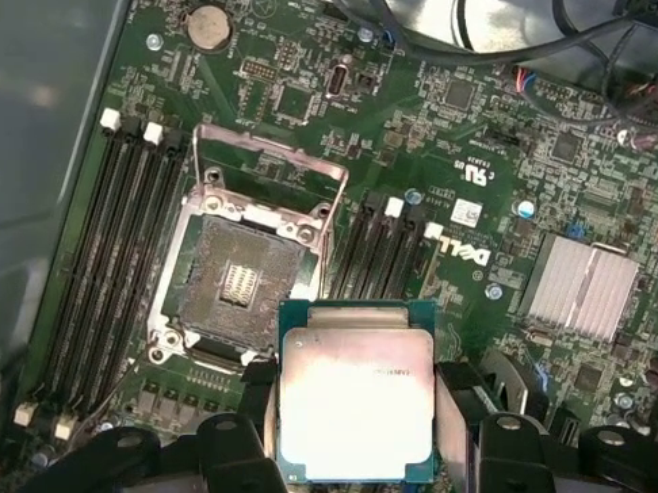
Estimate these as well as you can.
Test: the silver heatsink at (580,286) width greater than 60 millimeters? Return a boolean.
False
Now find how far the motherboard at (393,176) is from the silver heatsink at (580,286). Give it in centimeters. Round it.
About 10 centimeters.
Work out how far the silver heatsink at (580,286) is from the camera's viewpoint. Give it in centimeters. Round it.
About 26 centimeters.
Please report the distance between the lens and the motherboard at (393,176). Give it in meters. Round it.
About 0.26 meters.
